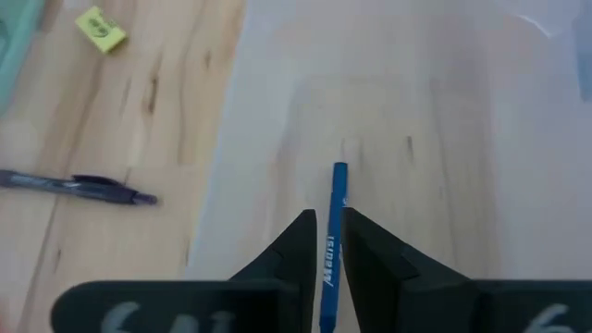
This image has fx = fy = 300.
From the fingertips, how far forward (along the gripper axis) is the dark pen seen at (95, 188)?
5.9cm
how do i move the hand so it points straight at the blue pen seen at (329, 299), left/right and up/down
right: 0.2cm, down: 3.5cm
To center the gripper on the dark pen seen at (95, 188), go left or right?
left
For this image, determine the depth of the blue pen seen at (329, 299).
12.0cm
